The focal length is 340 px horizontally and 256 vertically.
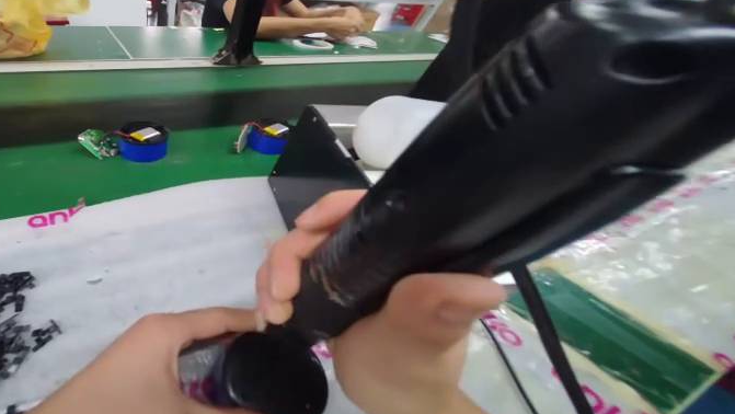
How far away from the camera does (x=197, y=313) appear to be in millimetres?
196

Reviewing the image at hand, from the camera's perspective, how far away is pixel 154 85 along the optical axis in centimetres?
54.1

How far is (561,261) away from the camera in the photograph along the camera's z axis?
50.2 cm

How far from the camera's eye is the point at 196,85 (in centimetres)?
59.7

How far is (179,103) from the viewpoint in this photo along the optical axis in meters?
0.581

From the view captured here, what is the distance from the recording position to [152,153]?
34.9 cm

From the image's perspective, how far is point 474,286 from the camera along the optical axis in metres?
0.106

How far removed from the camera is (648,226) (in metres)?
0.613

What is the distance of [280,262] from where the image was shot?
15.3 centimetres
